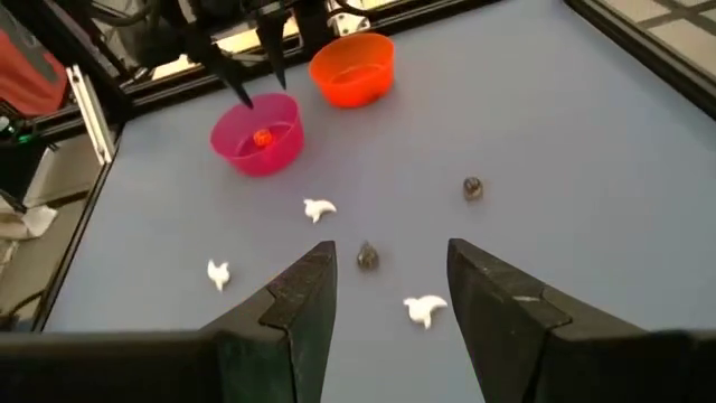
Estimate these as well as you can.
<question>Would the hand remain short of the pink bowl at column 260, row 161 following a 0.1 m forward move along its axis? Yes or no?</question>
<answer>Yes.</answer>
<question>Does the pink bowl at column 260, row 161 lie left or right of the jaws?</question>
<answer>Left.</answer>
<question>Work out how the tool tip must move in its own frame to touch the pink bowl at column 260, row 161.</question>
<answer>0.124 m left, then 0.050 m down, then 0.323 m forward.</answer>
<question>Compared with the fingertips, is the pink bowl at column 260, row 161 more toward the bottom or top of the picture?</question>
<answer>Top.</answer>
